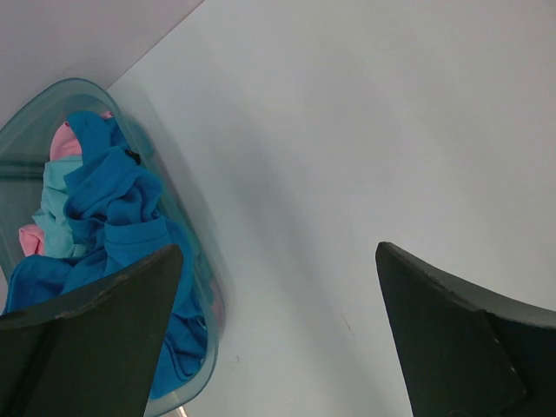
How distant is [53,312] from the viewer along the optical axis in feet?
0.250

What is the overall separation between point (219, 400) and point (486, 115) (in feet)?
1.370

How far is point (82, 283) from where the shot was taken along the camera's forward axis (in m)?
0.282

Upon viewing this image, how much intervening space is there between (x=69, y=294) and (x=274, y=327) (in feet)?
1.001

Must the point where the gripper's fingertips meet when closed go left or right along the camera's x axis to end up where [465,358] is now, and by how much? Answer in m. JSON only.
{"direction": "right", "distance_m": 0.045}

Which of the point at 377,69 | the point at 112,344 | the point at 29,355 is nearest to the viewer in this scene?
the point at 29,355

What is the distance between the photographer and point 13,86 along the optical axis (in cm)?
35.8

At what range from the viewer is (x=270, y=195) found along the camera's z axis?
14.36 inches

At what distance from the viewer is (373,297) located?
33.3 centimetres

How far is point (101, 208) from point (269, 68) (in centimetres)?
21.7

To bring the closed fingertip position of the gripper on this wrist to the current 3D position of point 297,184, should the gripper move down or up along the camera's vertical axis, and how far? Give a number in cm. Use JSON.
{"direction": "up", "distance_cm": 4.5}

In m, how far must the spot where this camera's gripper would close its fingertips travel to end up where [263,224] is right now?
0.221

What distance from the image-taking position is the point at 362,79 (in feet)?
1.064

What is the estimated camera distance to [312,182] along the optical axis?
1.141 feet

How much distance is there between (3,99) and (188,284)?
0.300 m

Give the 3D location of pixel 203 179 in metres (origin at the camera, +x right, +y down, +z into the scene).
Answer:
(-0.089, -0.037, 0.393)

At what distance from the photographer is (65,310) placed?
0.077 m

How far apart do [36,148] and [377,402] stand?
50.8 cm

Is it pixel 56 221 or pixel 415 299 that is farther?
pixel 56 221

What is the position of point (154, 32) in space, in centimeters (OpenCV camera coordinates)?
(-14.6, -20.5, 38.6)

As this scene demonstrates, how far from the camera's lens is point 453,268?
12.09 inches

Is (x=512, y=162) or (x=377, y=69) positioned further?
(x=377, y=69)

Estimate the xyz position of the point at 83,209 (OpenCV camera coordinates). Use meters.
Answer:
(-0.179, -0.001, 0.306)

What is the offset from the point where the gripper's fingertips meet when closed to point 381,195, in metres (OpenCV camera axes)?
(0.098, -0.033, 0.176)

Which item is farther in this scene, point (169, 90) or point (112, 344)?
point (169, 90)

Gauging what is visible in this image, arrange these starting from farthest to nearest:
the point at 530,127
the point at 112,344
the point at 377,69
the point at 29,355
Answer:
the point at 377,69
the point at 530,127
the point at 112,344
the point at 29,355

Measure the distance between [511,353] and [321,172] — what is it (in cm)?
28.9
